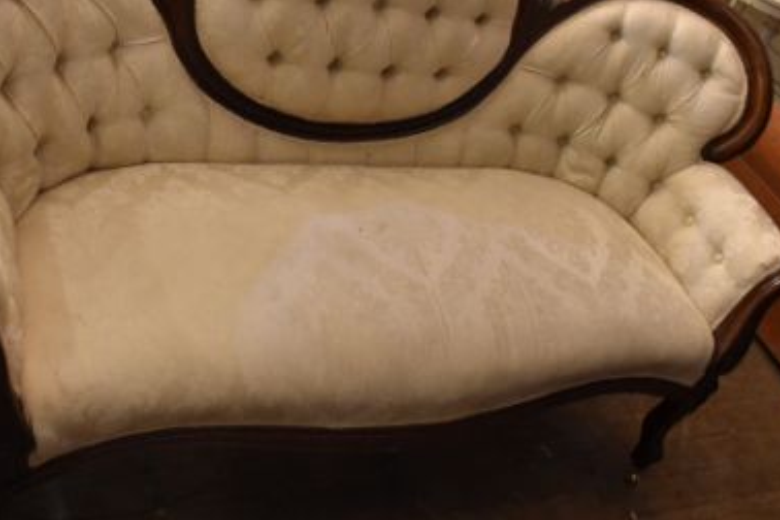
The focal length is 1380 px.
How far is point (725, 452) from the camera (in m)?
2.974
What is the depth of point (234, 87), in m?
2.517
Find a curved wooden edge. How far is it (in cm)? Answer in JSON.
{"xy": [341, 434], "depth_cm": 232.2}
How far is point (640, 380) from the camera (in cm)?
261.5
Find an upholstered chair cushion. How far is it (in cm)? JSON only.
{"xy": [329, 300], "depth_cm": 230.9}
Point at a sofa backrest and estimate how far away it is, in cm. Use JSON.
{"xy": [304, 34], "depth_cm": 252.6}
